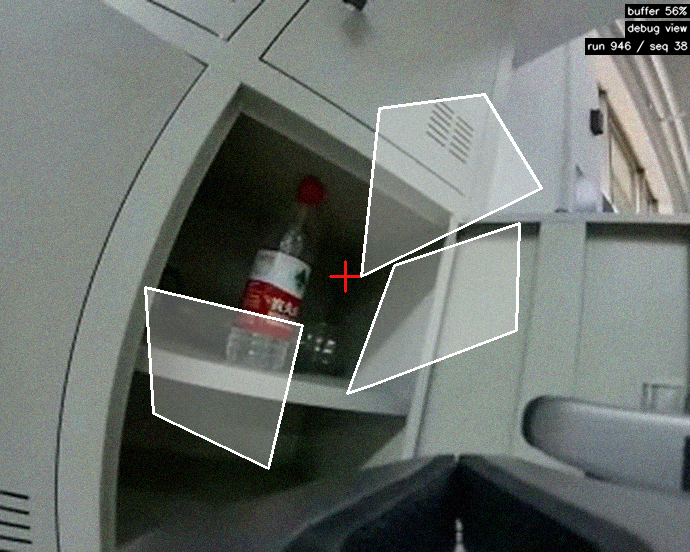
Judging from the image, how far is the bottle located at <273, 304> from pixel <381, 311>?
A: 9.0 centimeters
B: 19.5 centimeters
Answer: B
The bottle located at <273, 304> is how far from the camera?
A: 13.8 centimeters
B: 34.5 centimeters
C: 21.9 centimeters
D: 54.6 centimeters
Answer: B
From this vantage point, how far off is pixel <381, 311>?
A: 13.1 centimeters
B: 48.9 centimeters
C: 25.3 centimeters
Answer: B
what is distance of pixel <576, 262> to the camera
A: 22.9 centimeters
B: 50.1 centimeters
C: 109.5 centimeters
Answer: A
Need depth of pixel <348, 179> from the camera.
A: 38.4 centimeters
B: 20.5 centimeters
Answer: A
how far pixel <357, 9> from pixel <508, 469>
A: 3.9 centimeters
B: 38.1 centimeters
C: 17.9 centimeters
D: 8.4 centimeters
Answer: B
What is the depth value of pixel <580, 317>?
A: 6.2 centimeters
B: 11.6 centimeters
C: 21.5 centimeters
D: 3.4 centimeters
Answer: C
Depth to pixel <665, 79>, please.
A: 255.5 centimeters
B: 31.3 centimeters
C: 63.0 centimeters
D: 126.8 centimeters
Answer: A
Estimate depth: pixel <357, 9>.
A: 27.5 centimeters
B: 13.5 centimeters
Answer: A
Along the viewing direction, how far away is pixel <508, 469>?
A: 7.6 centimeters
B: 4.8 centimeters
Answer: A
